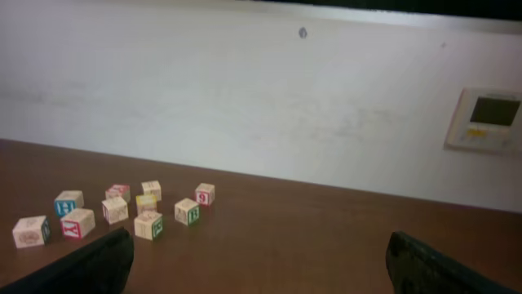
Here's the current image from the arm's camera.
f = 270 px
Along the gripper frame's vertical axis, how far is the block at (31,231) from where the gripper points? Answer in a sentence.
In gripper coordinates, the vertical correction needed to align with the block at (31,231) is 18.6 centimeters down.

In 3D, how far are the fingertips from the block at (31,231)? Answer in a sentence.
The block at (31,231) is 42.0 centimeters away.

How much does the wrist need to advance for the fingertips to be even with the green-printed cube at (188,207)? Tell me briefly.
Around 29.0 centimeters forward.

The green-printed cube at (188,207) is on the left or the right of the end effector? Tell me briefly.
Left.

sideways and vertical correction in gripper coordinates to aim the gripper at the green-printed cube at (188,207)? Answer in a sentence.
The gripper should go 12.1 centimeters left and 20.6 centimeters down.

